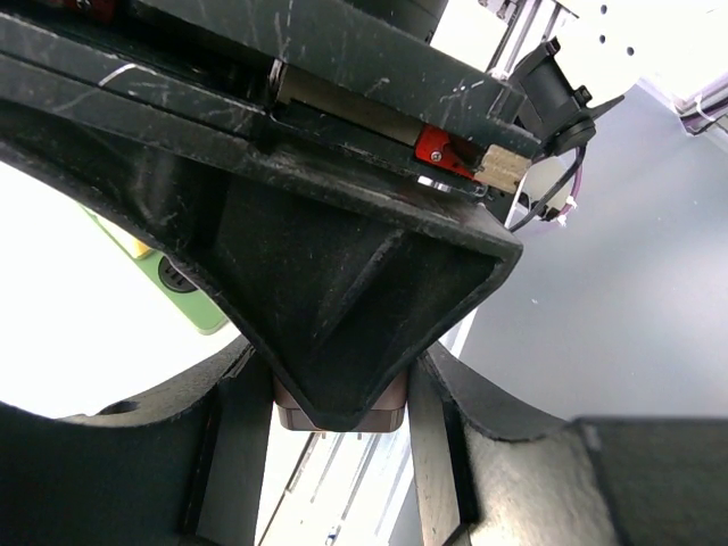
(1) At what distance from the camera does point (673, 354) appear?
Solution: 50.9 centimeters
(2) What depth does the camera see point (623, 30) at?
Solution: 30.5 centimeters
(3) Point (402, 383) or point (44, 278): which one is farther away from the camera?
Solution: point (44, 278)
